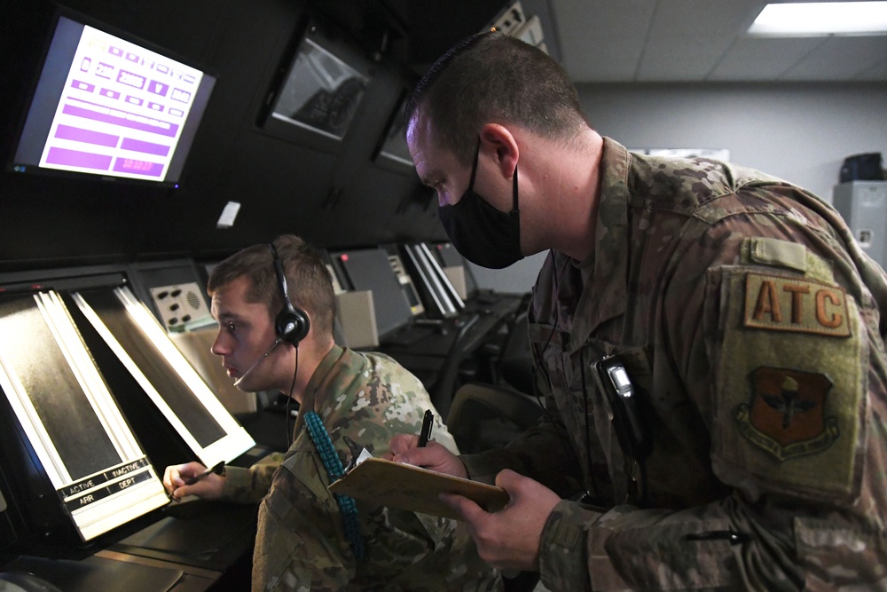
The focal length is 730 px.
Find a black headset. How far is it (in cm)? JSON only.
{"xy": [289, 313], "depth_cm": 140.5}
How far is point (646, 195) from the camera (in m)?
0.998
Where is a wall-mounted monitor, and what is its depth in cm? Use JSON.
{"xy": [111, 108], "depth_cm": 158.0}
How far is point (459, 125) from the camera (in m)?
1.037
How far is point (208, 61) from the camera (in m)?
1.798
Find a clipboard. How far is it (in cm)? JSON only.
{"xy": [413, 488], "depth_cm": 93.5}
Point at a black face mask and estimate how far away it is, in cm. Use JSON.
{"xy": [483, 227], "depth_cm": 108.9}
